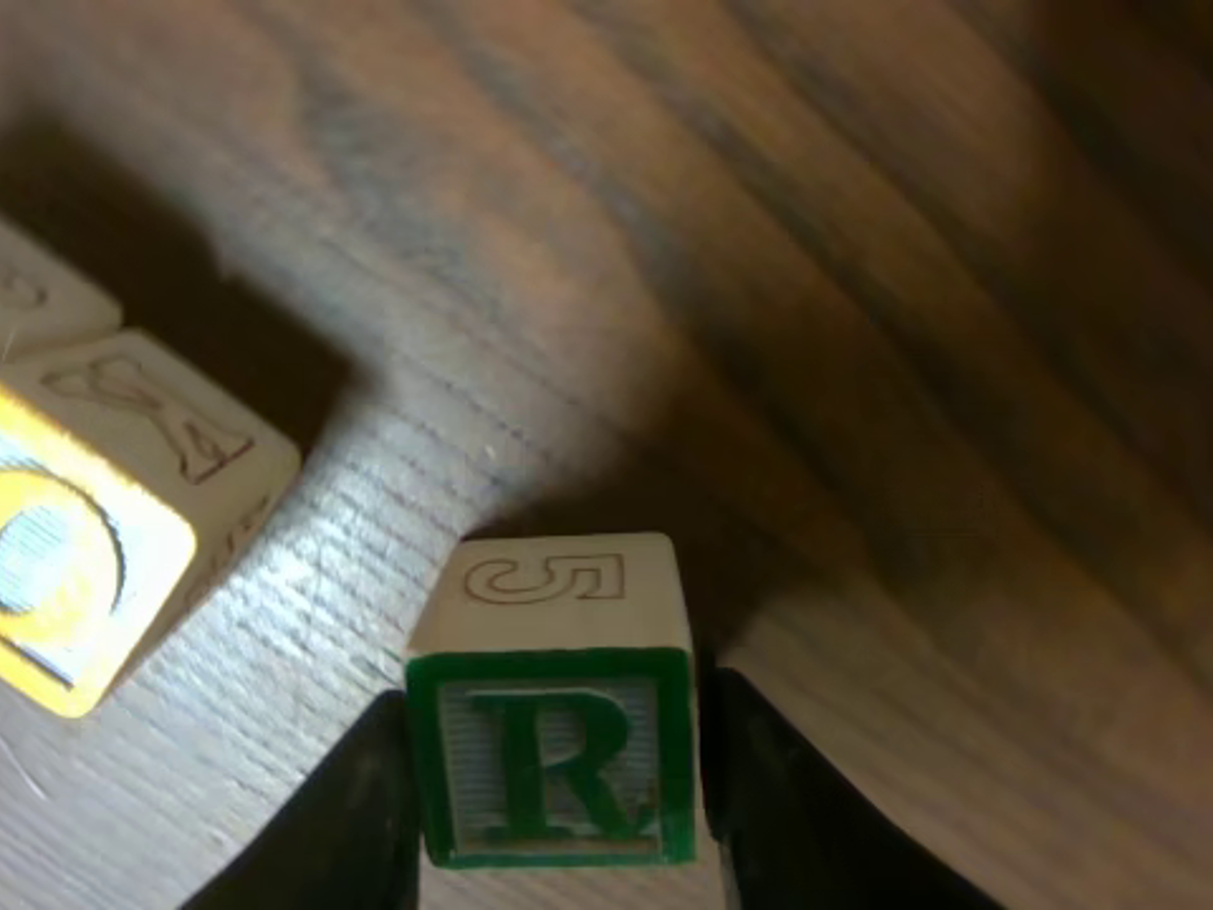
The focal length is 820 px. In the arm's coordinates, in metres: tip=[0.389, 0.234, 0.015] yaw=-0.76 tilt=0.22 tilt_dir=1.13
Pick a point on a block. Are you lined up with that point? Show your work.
Block: at (549, 661)
Spot straight below the gripper: (535, 752)
Offset right in the image ≈ 0.002 m
Offset up in the image ≈ 0.015 m
Image right, in the arm's axes = (cos(yaw), sin(yaw)) = (cos(-0.76), sin(-0.76)) = (0.725, -0.689)
Image up, in the arm's axes = (-sin(yaw), cos(yaw)) = (0.689, 0.725)
Move = offset right × image right + offset up × image up = 0.002 × (0.725, -0.689) + 0.015 × (0.689, 0.725) = (0.012, 0.009) m
Target = tip + move = (0.389, 0.234) + (0.012, 0.009) = (0.401, 0.243) m
Length of the move = √(0.012² + 0.009²) = 0.015 m
Lined up (within 0.02 m)? 0.015 < 0.02, so yes
